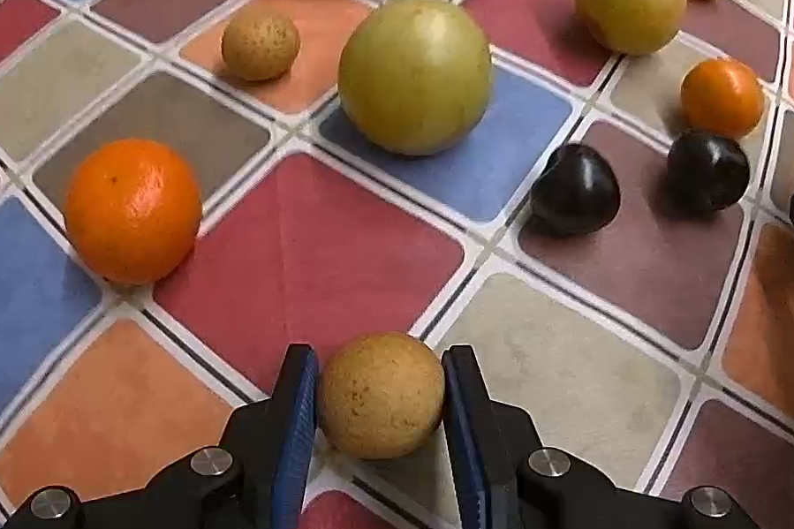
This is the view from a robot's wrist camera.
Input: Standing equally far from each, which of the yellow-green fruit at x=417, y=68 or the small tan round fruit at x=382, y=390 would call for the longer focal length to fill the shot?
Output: the small tan round fruit
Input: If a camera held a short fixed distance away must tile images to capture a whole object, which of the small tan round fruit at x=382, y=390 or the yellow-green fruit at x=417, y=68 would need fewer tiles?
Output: the small tan round fruit
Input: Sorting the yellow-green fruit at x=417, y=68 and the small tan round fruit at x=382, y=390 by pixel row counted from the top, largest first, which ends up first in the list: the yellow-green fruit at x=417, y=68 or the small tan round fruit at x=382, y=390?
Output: the small tan round fruit
